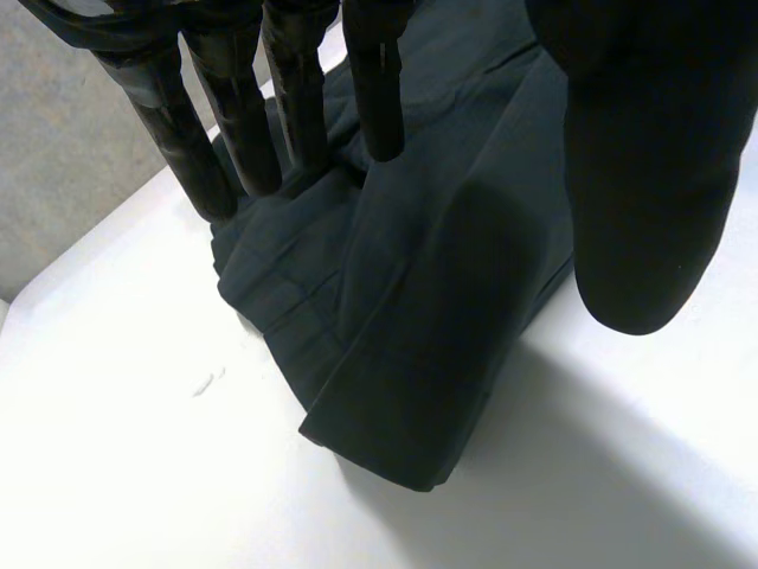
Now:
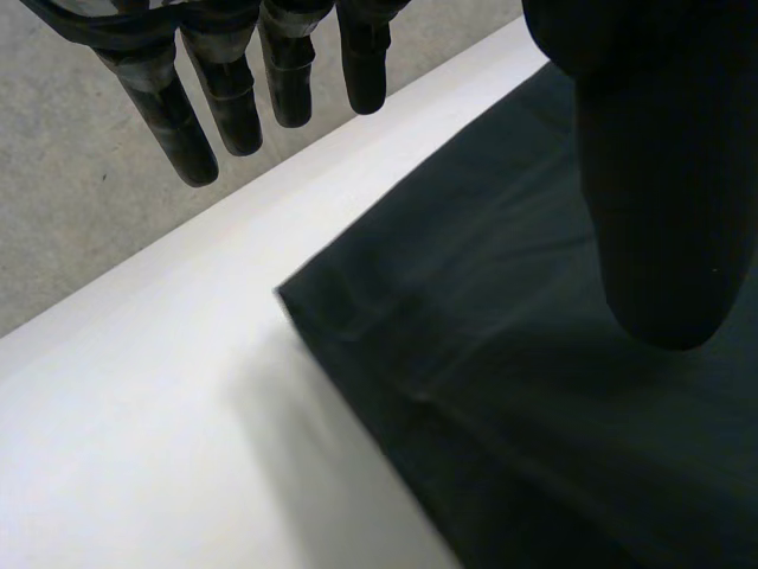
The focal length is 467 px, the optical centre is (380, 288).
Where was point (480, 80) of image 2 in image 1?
out of view
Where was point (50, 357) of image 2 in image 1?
[121, 242]
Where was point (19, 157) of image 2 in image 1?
[66, 84]
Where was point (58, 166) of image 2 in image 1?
[98, 89]
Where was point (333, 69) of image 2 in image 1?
out of view
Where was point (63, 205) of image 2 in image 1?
[107, 124]
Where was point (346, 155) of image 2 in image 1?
[337, 54]
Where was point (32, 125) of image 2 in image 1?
[71, 54]
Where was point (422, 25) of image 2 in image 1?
out of view
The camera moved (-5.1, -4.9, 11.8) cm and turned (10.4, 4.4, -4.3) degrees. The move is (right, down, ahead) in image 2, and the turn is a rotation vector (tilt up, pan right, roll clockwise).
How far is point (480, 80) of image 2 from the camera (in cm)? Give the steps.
Same point in image 1: out of view, so can't triangulate
Estimated depth ≈ 68.2 cm
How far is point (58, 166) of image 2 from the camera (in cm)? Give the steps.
Same point in image 1: (98, 89)
Lens distortion: small
Corrected for the turn = (98, 89) rotated by (-10.4, -4.4, 4.3) degrees = (79, 155)
Parallax in x = 79 - 58 = 21 px
Pixels from centre = 79 - 380 = -301 px
Depth = (focal length * move right - pixels from centre * move ahead) / parallax = (467 * (-5.1) - (-301) * 11.8) / 21 = (-2381.7 - (-3551.8)) / 21 = 1170.1 / 21 = 55.7 cm
